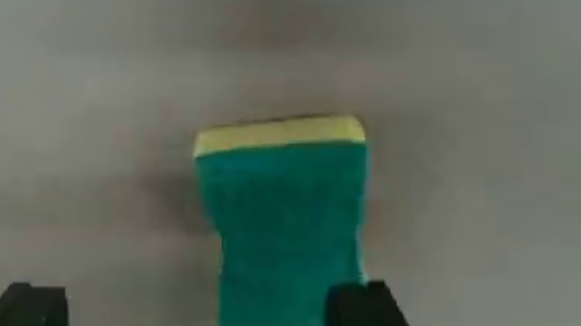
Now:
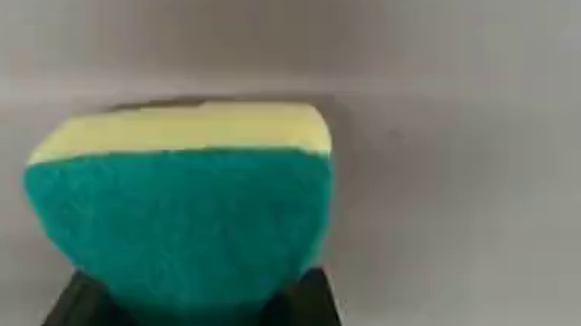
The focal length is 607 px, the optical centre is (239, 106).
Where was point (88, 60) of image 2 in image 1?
[223, 73]
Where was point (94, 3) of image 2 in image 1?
[229, 38]
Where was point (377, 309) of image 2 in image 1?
[410, 239]
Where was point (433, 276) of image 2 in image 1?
[449, 217]
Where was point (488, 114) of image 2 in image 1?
[484, 106]
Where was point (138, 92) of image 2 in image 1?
[255, 94]
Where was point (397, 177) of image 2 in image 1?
[424, 148]
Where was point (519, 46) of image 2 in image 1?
[504, 61]
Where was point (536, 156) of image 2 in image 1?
[517, 134]
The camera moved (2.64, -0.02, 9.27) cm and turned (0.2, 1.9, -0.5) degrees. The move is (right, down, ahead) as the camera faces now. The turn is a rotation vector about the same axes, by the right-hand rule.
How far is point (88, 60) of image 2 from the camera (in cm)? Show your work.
Match in image 1: (223, 73)
Lens distortion: small
Corrected for the turn = (223, 73) rotated by (-0.2, -1.9, 0.5) degrees = (203, 75)
Parallax in x = 203 - 88 = 115 px
Pixels from centre = 203 - 239 = -36 px
Depth = (focal length · move right - pixels from centre · move ahead) / parallax = (607 · 2.64 - (-36) · 9.27) / 115 = (1602.48 - (-333.72)) / 115 = 1936.2 / 115 = 16.8 cm
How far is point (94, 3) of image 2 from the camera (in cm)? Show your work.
Match in image 1: (229, 38)
Lens distortion: small
Corrected for the turn = (229, 38) rotated by (-0.2, -1.9, 0.5) degrees = (209, 40)
Parallax in x = 209 - 94 = 115 px
Pixels from centre = 209 - 239 = -30 px
Depth = (focal length · move right - pixels from centre · move ahead) / parallax = (607 · 2.64 - (-30) · 9.27) / 115 = (1602.48 - (-278.1)) / 115 = 1880.58 / 115 = 16.4 cm
